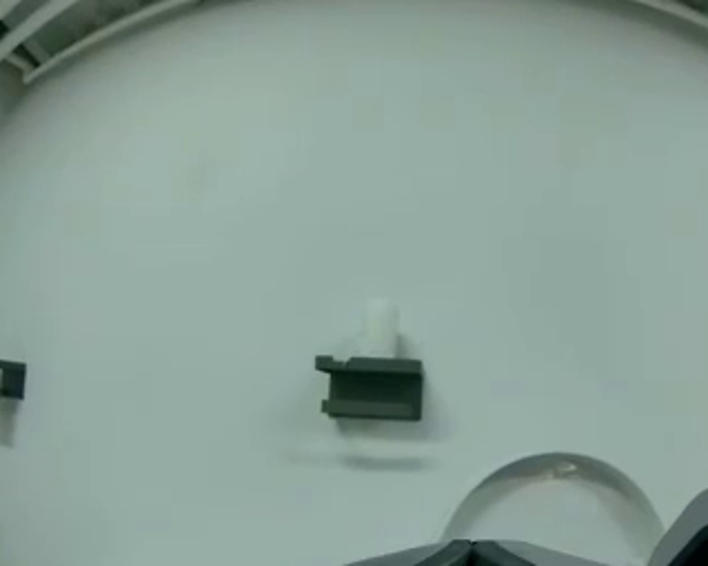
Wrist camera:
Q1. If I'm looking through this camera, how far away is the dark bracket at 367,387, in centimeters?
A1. approx. 56.8 centimeters

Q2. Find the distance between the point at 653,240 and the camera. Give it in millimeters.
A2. approx. 560 millimeters

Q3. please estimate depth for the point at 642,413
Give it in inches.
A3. approx. 17.0 inches

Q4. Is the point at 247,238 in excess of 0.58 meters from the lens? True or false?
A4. true

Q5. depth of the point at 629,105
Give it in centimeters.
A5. approx. 72.3 centimeters

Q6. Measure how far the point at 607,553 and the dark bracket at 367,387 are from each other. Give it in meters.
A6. approx. 0.456 meters

